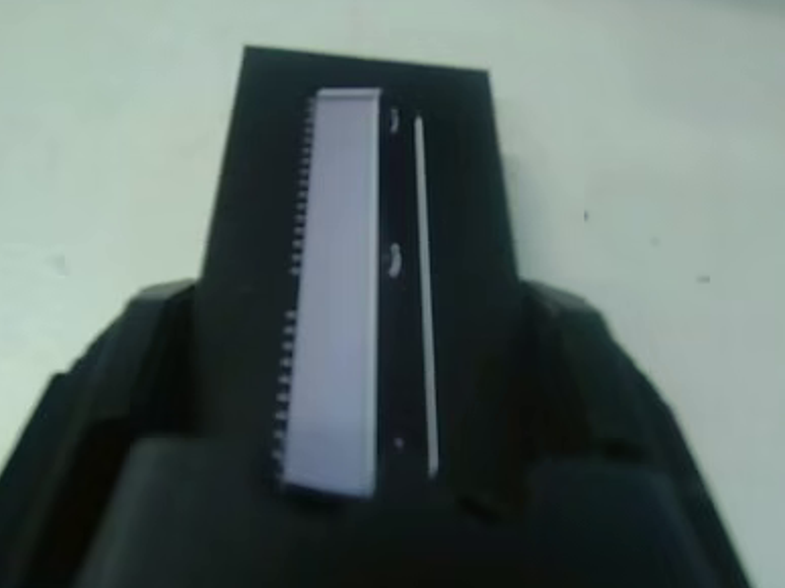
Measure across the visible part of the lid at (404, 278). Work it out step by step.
Actual size ≈ 5.2 cm
Endpoints: (202, 274), (519, 281)
Apparent size = √((519 − 202)² + (281 − 274)²) = 317 px
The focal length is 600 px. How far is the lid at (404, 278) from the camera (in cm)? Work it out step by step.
Depth = focal length × actual size ÷ apparent size = 600 × 5.2 ÷ 317 = 9.8 cm
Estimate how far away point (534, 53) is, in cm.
15.5
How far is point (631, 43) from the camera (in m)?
0.157
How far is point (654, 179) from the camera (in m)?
0.144
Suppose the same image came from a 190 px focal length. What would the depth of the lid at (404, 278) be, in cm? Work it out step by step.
Depth = focal length × actual size ÷ apparent size = 190 × 5.2 ÷ 317 = 3.1 cm
